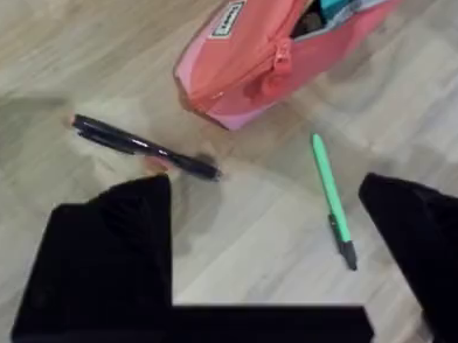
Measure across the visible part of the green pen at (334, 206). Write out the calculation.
True size ≈ 14.4 cm
Edges: (314, 133), (351, 268)
Size in pixels = √((351 − 314)² + (268 − 133)²) = 140 px
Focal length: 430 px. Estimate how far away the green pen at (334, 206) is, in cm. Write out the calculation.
Distance from the camera = focal length × true size / size in pixels = 430 × 14.4 / 140 = 44.2 cm
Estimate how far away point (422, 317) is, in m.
0.481
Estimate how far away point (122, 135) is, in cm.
33.6
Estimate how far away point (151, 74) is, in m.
0.352
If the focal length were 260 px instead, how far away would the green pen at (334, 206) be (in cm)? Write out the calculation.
Distance from the camera = focal length × true size / size in pixels = 260 × 14.4 / 140 = 26.7 cm
